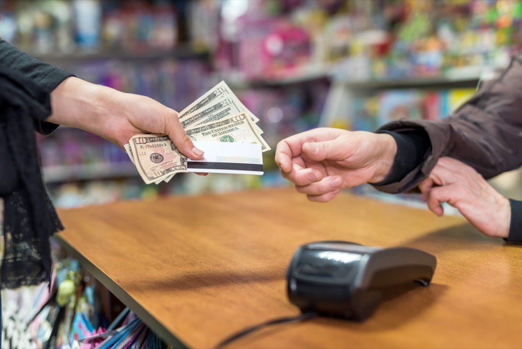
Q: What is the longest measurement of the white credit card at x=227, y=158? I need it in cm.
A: 9
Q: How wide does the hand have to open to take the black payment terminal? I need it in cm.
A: 7
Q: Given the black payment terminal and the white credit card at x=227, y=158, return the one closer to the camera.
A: black payment terminal
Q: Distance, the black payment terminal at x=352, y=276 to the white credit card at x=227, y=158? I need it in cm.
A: 25
